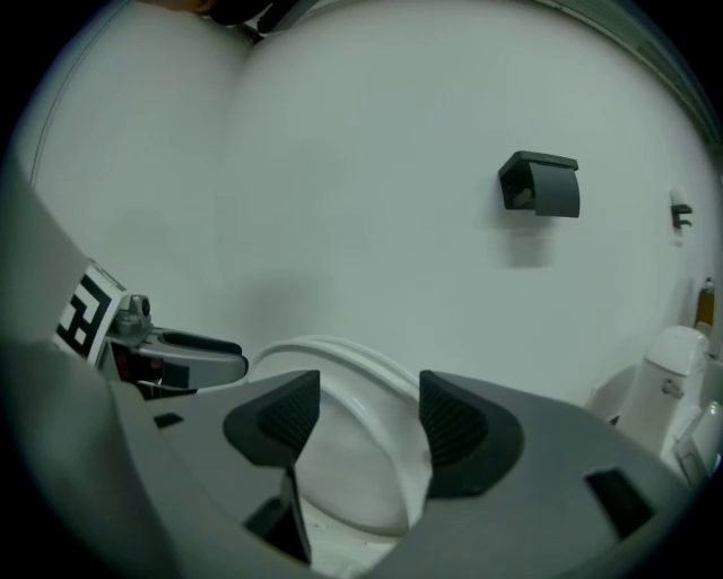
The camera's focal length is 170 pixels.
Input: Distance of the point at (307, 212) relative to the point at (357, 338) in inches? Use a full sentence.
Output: As the crow flies, the point at (357, 338) to the point at (307, 212) is 15.3 inches.
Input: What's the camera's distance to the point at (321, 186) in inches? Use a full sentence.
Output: The image puts the point at (321, 186) at a depth of 16.9 inches.
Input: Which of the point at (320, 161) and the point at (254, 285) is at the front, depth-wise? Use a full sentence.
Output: In the depth comparison of the point at (320, 161) and the point at (254, 285), the closer one is the point at (320, 161).
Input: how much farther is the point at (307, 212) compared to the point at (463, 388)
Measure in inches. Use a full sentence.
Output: The depth gap between the point at (463, 388) and the farther point at (307, 212) is 15.1 inches.
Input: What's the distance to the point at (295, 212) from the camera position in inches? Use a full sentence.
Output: From the lens, the point at (295, 212) is about 18.2 inches away.
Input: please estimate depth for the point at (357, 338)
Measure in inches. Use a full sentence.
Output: Seen from the camera, the point at (357, 338) lies at a depth of 18.5 inches.
